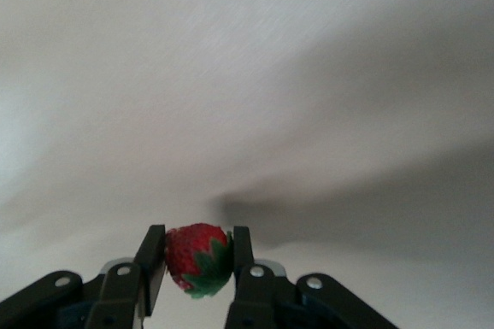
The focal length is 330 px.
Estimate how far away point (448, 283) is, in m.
0.140
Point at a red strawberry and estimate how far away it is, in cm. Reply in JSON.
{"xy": [197, 260], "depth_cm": 13.8}
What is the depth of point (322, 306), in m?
0.097
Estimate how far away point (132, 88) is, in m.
0.176
